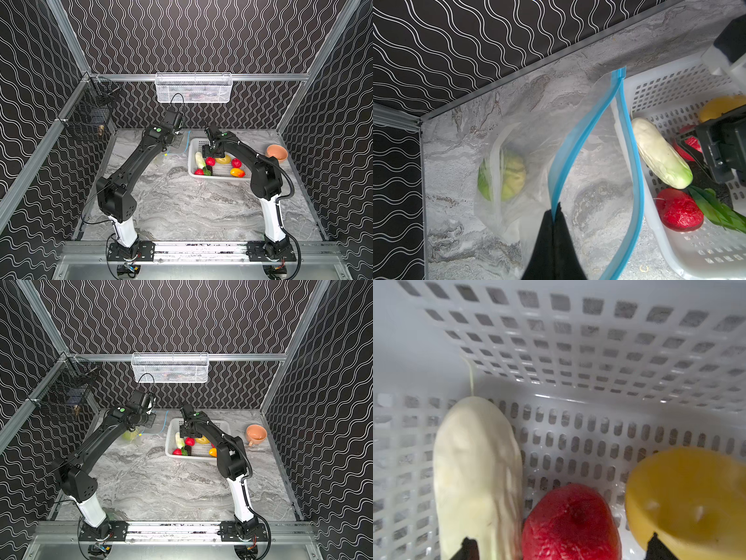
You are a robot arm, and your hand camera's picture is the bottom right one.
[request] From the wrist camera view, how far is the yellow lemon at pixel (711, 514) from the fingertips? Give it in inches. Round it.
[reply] I estimate 3 inches.
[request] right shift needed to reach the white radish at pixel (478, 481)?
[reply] nope
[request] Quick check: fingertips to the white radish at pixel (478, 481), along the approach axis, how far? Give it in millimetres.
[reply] Around 35 millimetres to go.
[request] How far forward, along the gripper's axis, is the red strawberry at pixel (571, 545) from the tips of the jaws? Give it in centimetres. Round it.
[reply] Estimated 1 centimetre.
